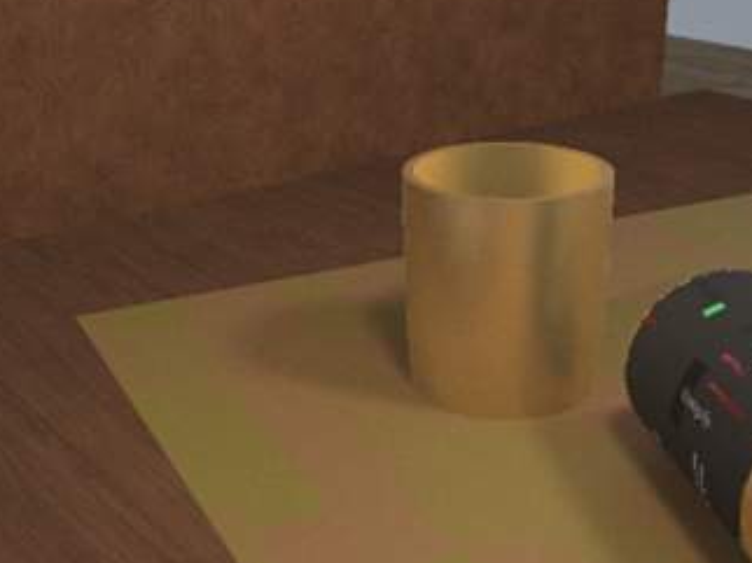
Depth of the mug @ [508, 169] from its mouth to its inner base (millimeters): 88
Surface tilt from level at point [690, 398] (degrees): 69
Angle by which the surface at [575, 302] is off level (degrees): 89
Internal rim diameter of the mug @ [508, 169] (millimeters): 78
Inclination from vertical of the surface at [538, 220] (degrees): 0
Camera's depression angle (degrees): 21
